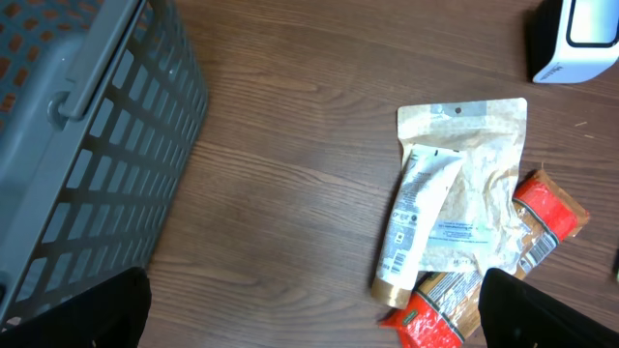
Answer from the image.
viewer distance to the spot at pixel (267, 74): 46.2 centimeters
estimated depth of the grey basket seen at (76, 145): 17.8 centimeters
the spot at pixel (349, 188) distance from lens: 44.2 centimeters
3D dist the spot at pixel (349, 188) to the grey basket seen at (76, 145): 32.6 centimeters
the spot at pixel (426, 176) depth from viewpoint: 40.4 centimeters
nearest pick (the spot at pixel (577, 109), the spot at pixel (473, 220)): The spot at pixel (473, 220)
